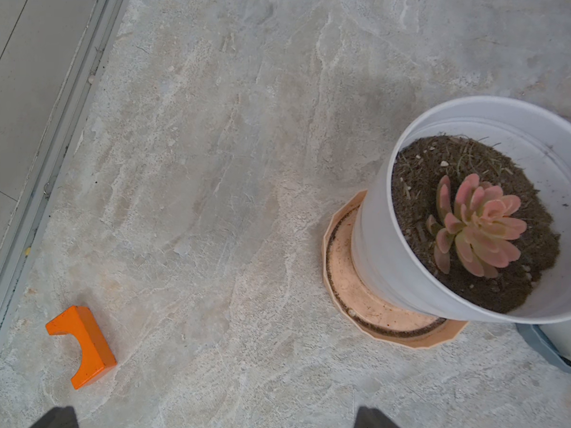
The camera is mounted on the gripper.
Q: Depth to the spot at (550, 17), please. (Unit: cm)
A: The camera is 43.6cm from the spot at (550, 17).
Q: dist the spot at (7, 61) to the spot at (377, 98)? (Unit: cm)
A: Approximately 39.2cm.
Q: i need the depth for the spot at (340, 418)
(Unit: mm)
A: Close to 273mm.
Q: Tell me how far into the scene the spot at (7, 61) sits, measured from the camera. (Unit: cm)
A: Roughly 28.6cm from the viewpoint.
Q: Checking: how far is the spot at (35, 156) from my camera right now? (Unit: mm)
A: Around 334mm.
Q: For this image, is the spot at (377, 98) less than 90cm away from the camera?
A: yes
